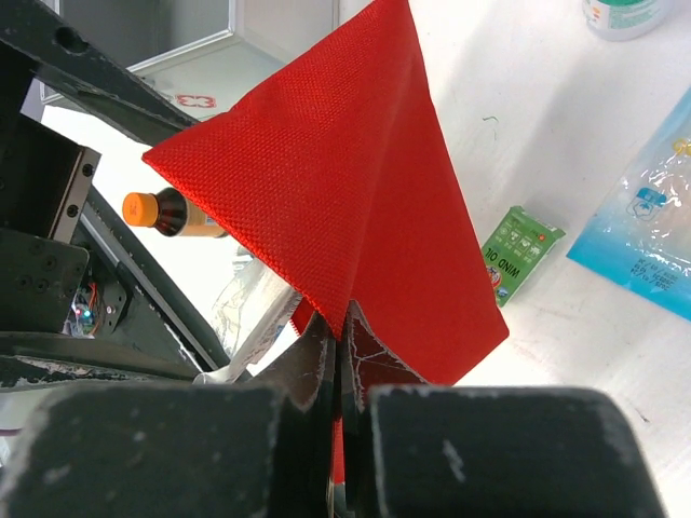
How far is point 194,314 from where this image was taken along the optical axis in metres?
0.46

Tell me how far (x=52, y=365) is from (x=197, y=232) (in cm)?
26.0

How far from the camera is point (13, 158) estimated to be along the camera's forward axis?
0.16 meters

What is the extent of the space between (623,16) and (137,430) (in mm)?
289

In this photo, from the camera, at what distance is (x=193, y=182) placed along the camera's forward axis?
0.11 metres

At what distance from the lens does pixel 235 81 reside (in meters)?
0.32

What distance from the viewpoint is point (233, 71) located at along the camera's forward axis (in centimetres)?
30.4

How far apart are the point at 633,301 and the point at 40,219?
31.1 centimetres

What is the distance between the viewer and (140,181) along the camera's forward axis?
1.648 feet

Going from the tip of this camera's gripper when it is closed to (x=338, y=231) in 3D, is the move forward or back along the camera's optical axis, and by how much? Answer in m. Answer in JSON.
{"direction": "back", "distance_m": 0.022}

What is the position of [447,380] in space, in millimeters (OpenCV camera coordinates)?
(53, 62, 216)

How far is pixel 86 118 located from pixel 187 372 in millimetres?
543

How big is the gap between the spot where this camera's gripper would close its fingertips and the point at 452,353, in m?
0.09

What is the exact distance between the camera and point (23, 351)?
0.447 ft

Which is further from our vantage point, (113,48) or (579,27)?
(113,48)

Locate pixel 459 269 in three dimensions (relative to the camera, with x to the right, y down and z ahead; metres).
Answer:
(0.056, 0.004, 0.208)

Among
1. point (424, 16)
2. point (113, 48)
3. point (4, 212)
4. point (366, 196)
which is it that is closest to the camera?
point (366, 196)

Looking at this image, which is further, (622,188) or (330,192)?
(622,188)

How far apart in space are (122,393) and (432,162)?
17.2 cm

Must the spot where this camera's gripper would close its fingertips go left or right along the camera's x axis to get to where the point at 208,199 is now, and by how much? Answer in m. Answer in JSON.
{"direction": "left", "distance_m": 0.035}

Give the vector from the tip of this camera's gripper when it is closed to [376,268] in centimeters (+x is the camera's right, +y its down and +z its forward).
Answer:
(1.4, -1.4, 2.0)

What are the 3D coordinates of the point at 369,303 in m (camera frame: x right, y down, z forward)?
(0.010, 0.017, 0.169)

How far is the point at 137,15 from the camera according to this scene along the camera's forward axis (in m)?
0.45

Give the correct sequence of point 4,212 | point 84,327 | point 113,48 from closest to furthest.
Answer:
1. point 4,212
2. point 113,48
3. point 84,327

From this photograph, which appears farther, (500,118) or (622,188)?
(500,118)

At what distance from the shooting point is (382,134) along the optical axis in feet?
0.49

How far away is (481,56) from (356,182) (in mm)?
213
